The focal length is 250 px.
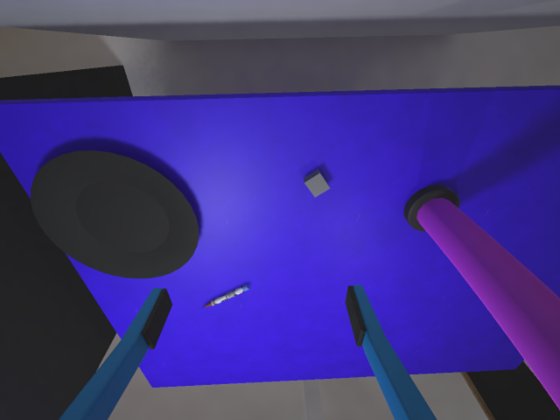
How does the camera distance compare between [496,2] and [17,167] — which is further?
[17,167]

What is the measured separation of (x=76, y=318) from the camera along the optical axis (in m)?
0.781

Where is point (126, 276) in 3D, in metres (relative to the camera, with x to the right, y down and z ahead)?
(-0.309, 0.133, 0.503)

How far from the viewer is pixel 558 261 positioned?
554 mm

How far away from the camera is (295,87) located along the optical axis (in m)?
1.153

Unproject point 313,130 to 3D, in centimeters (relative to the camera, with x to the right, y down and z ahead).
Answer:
(5.1, -12.0, 37.9)

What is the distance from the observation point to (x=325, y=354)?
28.76 inches

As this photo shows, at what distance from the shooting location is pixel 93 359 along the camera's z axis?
0.844 metres

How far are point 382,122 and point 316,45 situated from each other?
2.940 ft

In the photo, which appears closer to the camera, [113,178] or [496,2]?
[496,2]

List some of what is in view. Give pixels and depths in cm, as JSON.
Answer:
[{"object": "plate", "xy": [114, 214], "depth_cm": 44.1}, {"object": "marker", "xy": [228, 295], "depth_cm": 55.7}, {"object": "block", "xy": [316, 183], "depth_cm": 40.9}]

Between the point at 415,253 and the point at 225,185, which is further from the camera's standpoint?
the point at 415,253

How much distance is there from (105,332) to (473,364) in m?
1.256

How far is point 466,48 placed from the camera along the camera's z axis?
109.4cm

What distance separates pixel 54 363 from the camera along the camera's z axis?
699mm

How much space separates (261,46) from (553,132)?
40.03 inches

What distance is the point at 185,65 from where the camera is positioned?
1.088 m

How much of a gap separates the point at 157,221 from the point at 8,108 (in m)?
0.247
